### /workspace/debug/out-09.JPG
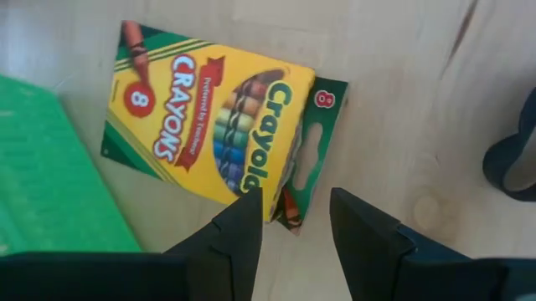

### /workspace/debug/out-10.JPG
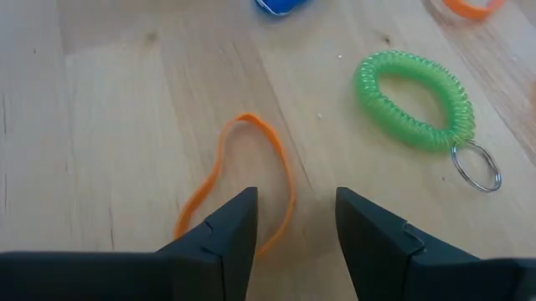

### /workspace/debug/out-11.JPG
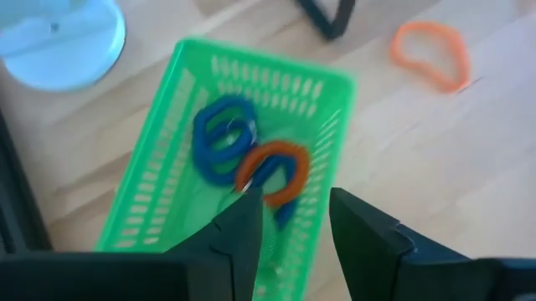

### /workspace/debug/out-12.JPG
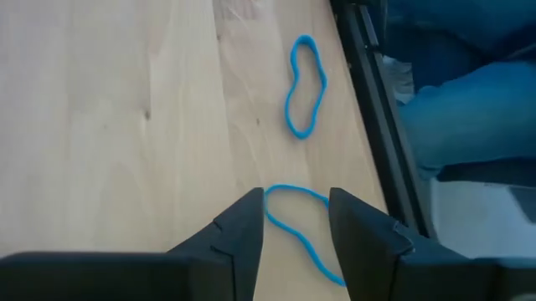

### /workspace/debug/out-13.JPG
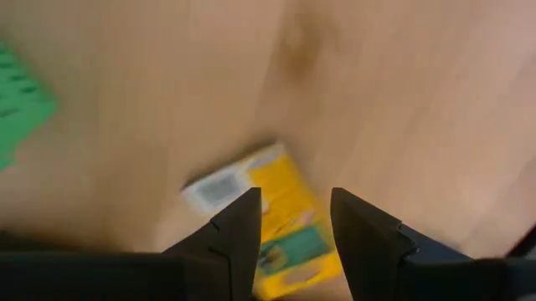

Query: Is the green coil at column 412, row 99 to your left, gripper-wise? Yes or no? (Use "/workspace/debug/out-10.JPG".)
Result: No
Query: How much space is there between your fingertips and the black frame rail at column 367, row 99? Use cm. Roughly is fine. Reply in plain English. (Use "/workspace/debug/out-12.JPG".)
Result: The fingertips are 12 centimeters from the black frame rail at column 367, row 99.
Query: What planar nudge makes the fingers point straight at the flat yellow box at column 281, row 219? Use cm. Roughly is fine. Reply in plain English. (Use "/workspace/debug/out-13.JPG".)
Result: 0 centimeters left and 5 centimeters down in the end effector's frame.
